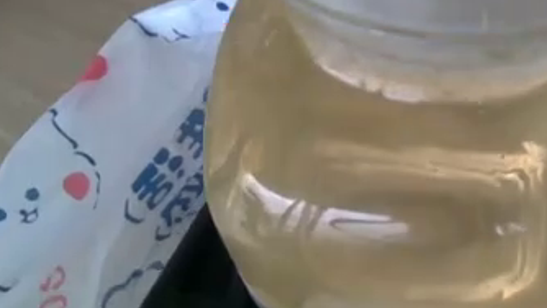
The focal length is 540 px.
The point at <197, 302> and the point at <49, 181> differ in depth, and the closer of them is the point at <197, 302>.
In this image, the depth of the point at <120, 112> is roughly 25.3 centimeters.
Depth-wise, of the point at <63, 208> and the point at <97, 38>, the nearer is the point at <63, 208>.
